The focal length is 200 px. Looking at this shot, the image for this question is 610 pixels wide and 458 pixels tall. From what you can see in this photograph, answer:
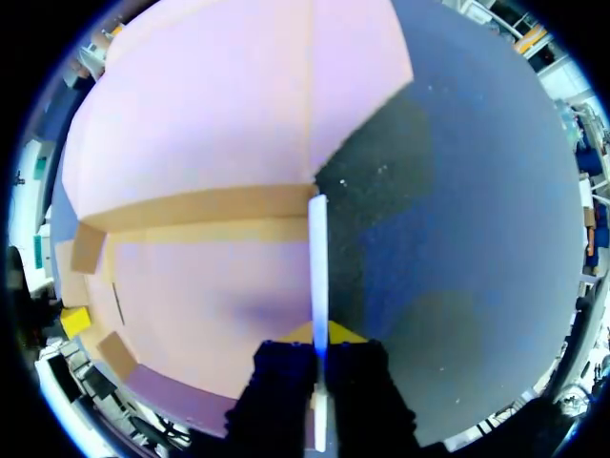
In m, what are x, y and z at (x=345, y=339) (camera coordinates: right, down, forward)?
(0.012, 0.040, 0.079)

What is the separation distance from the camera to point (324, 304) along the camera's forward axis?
0.070 meters

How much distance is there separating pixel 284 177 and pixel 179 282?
9.3 cm

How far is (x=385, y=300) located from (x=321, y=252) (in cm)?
5.7

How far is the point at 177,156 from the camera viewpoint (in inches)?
3.91

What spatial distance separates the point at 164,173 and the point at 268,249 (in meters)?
0.095

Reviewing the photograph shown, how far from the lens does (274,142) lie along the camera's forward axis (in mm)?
97

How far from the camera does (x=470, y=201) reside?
100mm

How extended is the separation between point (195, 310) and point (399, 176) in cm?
14.7

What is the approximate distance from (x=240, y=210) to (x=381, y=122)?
0.316 ft

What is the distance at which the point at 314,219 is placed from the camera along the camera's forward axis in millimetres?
69

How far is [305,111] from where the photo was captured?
0.316 ft

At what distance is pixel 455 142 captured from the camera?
98mm

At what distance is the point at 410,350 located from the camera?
10.6 centimetres

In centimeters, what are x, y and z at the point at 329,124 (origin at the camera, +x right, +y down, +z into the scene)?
(0.6, -6.9, 10.0)

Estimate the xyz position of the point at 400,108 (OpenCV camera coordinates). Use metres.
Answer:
(0.053, -0.088, 0.098)

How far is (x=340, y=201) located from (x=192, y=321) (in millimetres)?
122

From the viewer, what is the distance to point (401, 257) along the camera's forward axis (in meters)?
0.103
